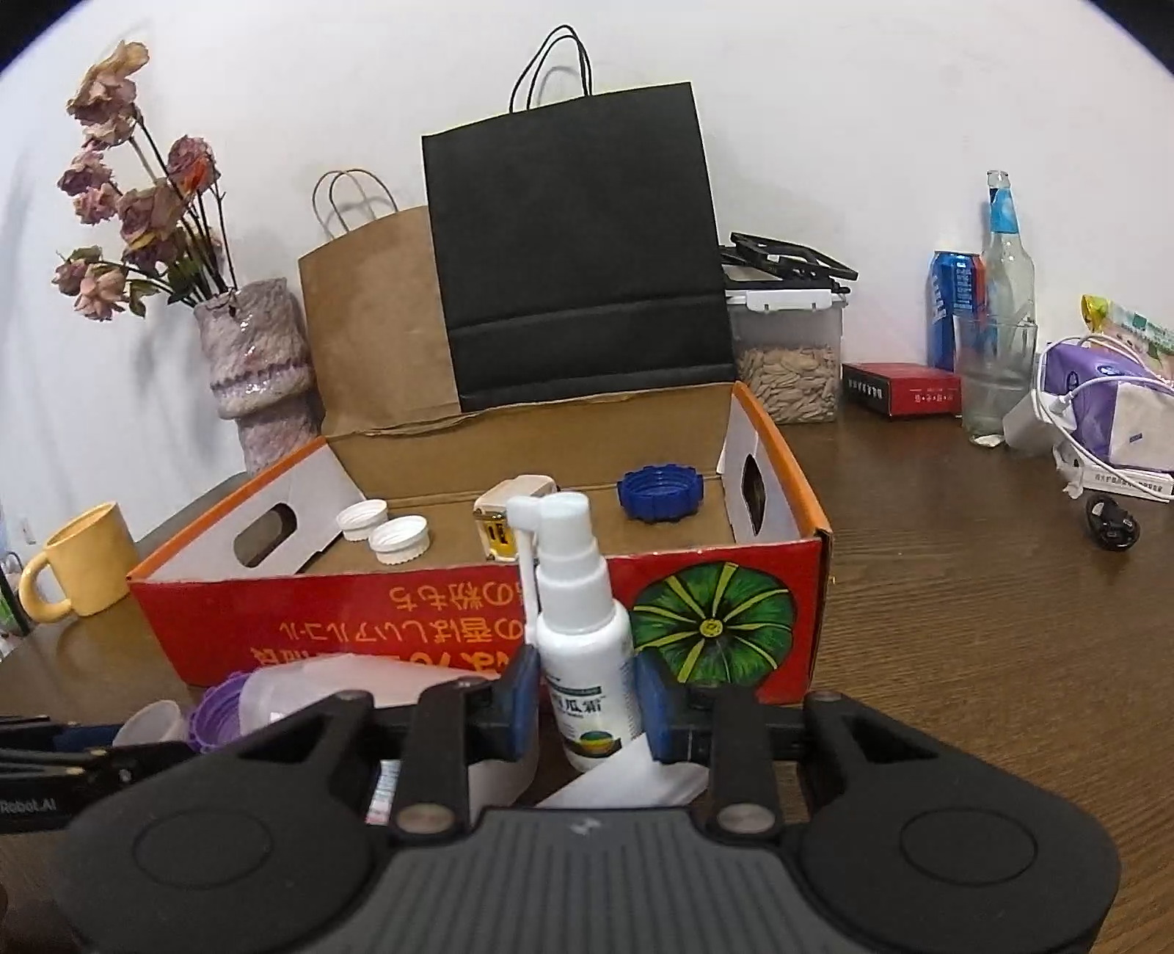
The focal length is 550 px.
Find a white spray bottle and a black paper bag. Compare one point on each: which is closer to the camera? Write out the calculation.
White spray bottle: at (580, 634), depth ≈ 12.1 cm
Black paper bag: at (577, 230), depth ≈ 41.5 cm
Comparison: 12.1 < 41.5
Closer to the camera: white spray bottle
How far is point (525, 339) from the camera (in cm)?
46.5
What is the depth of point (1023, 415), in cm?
33.1
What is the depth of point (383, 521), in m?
0.386
